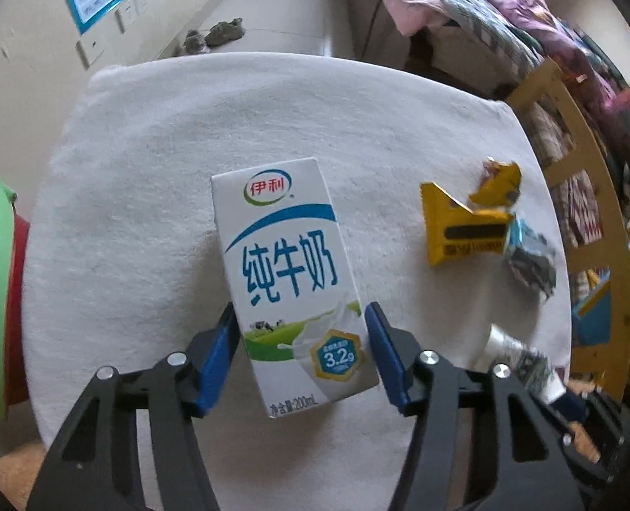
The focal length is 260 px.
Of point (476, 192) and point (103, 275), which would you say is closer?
point (103, 275)

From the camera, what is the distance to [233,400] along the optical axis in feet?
0.40

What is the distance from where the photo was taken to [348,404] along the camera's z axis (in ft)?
0.44

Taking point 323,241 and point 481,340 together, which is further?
point 481,340

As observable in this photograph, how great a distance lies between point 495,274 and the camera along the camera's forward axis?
0.17 meters

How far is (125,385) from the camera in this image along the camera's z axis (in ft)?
0.20

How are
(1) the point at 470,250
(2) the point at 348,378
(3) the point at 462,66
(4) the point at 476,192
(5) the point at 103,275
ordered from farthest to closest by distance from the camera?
(3) the point at 462,66 > (4) the point at 476,192 > (1) the point at 470,250 > (5) the point at 103,275 > (2) the point at 348,378

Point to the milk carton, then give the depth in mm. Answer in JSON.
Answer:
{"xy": [289, 273], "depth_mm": 105}

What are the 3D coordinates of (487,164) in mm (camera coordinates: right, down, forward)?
(148, -75, 176)

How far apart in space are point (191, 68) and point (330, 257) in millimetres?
206

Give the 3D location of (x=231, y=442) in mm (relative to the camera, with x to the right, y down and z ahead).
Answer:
(-46, 109, 116)

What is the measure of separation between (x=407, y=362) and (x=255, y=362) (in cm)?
5.7

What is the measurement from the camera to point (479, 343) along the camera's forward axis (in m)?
0.16

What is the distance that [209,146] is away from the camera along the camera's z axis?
0.15m

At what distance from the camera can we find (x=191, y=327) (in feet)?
0.42

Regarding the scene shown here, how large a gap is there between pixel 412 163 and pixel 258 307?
0.506 feet

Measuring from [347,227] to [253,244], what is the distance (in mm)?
70

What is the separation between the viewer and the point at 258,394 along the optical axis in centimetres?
12.6
